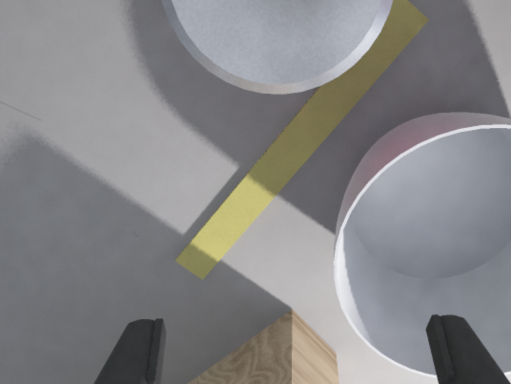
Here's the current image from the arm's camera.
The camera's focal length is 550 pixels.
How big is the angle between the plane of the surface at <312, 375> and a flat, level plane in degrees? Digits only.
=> 90
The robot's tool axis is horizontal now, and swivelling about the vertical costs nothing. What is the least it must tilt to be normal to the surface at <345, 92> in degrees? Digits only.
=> 90
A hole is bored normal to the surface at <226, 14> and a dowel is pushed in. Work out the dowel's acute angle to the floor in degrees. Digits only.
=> 90
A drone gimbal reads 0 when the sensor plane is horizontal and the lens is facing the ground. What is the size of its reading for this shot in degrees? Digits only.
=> 22
